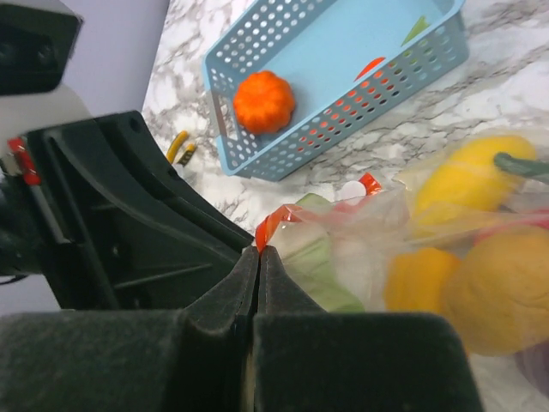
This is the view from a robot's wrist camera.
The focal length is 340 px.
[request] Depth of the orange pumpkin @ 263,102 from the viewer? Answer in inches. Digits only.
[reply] 17.0
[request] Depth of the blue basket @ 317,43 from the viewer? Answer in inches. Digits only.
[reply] 18.1
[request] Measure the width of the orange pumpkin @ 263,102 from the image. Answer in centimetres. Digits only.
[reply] 7.9
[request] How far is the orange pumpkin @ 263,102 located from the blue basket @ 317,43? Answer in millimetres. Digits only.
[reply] 120
